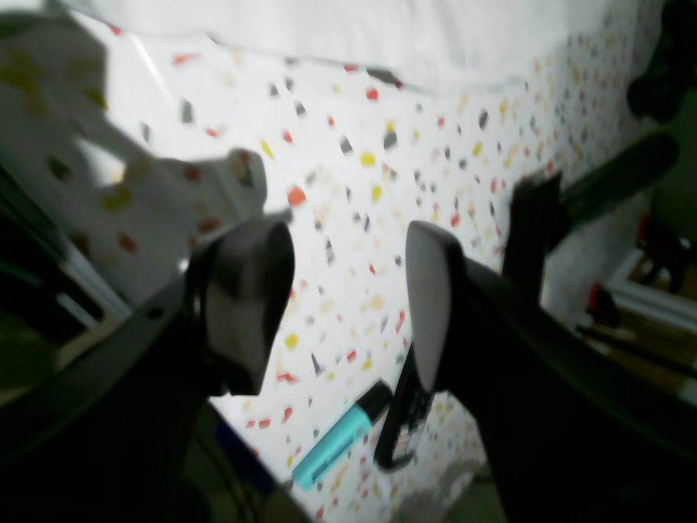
Looking through the camera, the surface at (462, 47) is about 26 centimetres away.
The camera sees the surface at (654, 33) at a depth of 50 centimetres.
The surface at (298, 245) is at a depth of 24 centimetres.
Of the surface at (505, 34) and the surface at (537, 62), the lower depth value goes to the surface at (505, 34).
